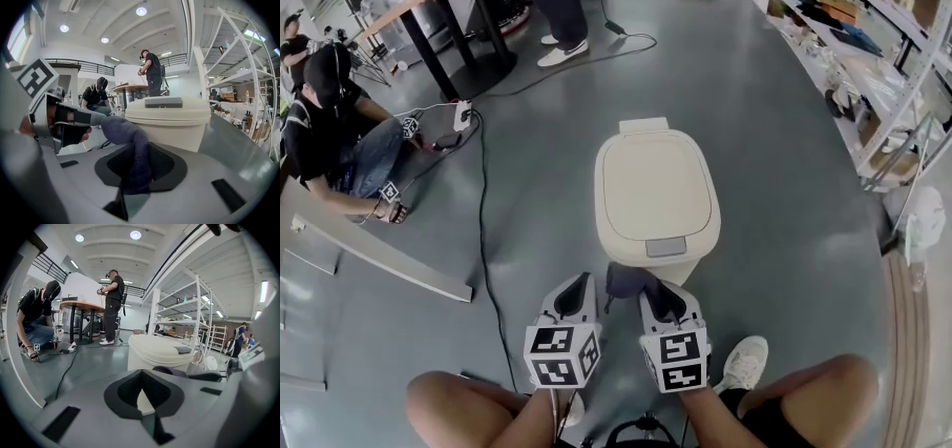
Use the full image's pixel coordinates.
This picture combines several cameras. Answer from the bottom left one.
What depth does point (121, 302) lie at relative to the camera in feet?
4.31

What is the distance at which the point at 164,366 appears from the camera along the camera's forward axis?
14.1 cm

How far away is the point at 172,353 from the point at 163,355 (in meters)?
0.02

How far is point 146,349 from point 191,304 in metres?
1.59

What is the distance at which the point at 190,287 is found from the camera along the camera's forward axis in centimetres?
106.9

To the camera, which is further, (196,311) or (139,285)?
(139,285)

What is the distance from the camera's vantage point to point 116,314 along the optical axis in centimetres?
126.1

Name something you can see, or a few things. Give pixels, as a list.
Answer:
- cloth (169, 371)

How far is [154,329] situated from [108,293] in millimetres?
2132

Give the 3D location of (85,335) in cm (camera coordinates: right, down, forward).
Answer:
(-166.9, -5.0, 168.4)

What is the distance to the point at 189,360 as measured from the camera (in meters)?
0.17

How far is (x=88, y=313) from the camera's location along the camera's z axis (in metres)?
1.67

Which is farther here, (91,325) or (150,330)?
(150,330)

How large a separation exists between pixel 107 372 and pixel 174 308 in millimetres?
2013

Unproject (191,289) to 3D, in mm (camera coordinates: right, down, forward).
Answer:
(1185, -1111, 1126)

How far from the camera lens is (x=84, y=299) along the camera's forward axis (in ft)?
8.55

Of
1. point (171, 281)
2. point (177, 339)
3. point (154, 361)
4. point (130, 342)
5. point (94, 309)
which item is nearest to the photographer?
point (154, 361)

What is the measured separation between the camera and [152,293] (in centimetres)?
308.9
